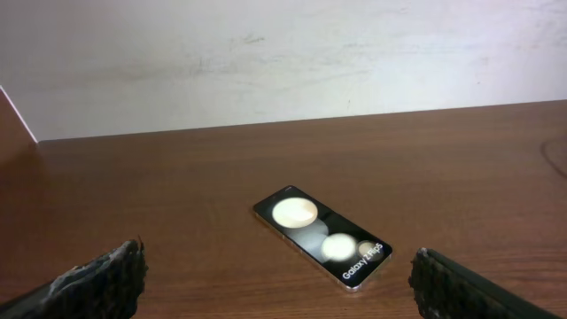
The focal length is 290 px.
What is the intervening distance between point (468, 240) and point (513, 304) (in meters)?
0.293

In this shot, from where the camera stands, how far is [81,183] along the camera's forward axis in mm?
475

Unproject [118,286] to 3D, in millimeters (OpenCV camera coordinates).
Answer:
(-47, 36, 81)

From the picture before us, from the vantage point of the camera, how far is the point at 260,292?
276mm

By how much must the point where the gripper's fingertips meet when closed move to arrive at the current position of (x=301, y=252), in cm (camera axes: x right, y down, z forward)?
(2.0, 6.7, 21.7)

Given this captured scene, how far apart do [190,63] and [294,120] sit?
0.782 feet

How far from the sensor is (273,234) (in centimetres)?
34.0

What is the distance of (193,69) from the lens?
22.36 inches

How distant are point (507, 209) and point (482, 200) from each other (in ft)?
0.087

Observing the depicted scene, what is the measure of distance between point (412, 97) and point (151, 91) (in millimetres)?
541

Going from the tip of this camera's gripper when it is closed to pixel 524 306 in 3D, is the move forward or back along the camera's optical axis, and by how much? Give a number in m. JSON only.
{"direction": "back", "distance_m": 0.035}

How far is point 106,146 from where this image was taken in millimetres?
593

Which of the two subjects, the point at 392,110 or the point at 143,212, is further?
the point at 392,110

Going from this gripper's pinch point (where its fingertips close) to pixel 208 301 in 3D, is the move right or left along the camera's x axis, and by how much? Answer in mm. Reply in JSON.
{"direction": "left", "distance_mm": 71}

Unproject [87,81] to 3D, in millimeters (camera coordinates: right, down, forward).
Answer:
(-400, -161, 579)

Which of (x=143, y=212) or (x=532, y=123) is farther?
(x=532, y=123)

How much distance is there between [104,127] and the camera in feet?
2.057

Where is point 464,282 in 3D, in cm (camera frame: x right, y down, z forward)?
(4.6, 3.1, 7.2)

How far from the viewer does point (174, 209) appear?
396 millimetres

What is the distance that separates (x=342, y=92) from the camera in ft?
1.944

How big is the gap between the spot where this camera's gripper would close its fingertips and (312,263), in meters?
0.221

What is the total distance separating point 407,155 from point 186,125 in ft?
1.469

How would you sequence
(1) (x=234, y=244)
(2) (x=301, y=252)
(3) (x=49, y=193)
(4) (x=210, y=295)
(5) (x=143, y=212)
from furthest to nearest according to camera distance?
(3) (x=49, y=193), (5) (x=143, y=212), (1) (x=234, y=244), (2) (x=301, y=252), (4) (x=210, y=295)

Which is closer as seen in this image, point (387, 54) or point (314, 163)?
point (314, 163)

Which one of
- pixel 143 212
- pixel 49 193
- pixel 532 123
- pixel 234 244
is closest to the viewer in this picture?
pixel 234 244

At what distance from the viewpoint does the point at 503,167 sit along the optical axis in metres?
0.416

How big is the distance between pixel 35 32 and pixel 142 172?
345 mm
